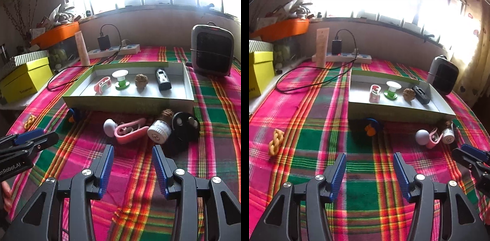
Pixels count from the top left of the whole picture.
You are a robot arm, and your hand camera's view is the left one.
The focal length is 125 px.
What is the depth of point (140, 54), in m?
0.444
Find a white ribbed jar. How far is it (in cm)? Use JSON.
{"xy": [159, 131], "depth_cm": 14.8}
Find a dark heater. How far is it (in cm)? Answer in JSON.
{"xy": [212, 50], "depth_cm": 22.8}
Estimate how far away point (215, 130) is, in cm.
16.0
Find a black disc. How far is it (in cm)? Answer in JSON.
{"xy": [185, 126], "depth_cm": 15.7}
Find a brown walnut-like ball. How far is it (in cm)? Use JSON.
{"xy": [140, 80], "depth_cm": 24.5}
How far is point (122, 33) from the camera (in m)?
0.545
